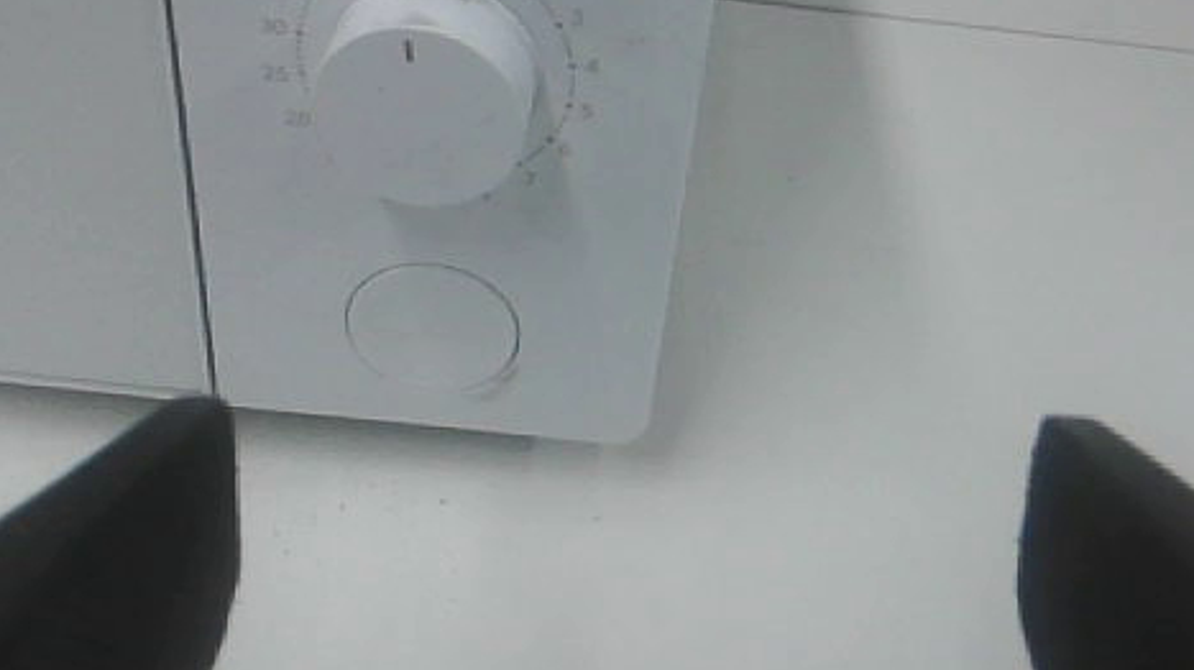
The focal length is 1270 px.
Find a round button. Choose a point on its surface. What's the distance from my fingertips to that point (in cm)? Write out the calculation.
Where the fingertips would meet: pixel (648, 495), depth ≈ 12.0 cm
Round button: pixel (430, 326), depth ≈ 25.7 cm
Ahead = object depth − fingertip depth = 25.7 − 12.0 = 13.7 cm
Right of the fingertips ≈ -4.4 cm
Down from the fingertips ≈ 0.2 cm
Straight-line distance = √(ahead² + right² + down²) = √(13.7² + (-4.4)² + 0.2²) = 14.4 cm
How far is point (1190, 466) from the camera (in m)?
0.308
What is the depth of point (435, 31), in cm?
19.9
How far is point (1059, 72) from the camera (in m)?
0.464
